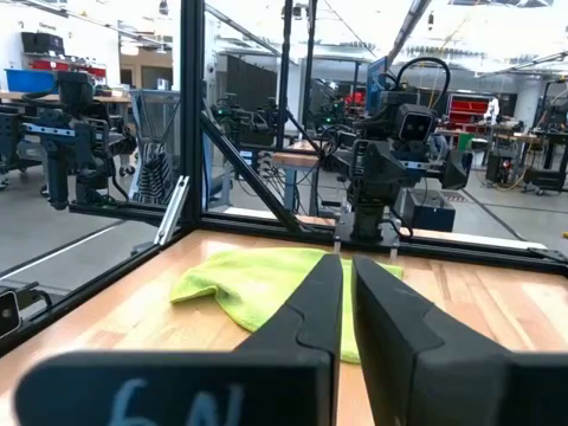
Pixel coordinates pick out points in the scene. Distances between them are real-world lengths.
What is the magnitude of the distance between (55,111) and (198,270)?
0.377 m

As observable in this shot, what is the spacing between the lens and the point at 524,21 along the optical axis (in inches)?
167.20

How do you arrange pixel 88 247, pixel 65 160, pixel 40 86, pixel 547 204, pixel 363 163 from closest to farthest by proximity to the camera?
pixel 363 163 → pixel 65 160 → pixel 88 247 → pixel 40 86 → pixel 547 204

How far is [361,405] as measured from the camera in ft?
1.167

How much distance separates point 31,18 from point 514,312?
5.784 metres

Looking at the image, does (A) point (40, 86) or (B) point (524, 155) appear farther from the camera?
(B) point (524, 155)

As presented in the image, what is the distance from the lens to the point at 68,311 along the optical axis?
1.637 ft

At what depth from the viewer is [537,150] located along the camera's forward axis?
4.522 meters

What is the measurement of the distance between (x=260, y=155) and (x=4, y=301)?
4.967ft

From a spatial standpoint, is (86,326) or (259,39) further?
(259,39)

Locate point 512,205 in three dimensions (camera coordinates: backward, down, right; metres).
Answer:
(-4.120, -0.088, 2.600)

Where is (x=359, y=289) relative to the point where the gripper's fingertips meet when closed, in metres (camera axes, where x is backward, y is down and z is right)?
(0.014, 0.000, -0.001)

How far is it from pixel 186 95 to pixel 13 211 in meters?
3.206

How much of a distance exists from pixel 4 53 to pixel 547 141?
21.130ft

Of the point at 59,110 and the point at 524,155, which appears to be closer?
the point at 59,110

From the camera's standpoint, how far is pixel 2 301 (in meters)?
0.408

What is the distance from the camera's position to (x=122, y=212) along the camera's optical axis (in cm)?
82.4

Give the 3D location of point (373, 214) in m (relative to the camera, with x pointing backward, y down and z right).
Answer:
(-0.737, 0.003, 0.176)

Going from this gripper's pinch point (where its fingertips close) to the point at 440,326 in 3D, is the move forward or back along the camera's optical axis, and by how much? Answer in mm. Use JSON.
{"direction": "back", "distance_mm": 45}

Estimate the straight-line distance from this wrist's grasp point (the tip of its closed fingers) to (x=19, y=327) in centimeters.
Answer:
45.8

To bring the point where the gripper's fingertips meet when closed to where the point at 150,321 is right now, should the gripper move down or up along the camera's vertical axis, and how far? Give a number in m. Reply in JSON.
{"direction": "down", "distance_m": 0.115}

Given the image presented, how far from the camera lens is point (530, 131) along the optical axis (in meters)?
4.493

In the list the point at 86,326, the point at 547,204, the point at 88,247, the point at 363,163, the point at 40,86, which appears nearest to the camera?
the point at 86,326

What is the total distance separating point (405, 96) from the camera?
606mm

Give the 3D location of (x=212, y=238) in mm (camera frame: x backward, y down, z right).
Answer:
(-777, 51, -141)

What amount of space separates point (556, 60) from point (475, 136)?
1.263 m

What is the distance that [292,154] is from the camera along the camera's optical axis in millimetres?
1815
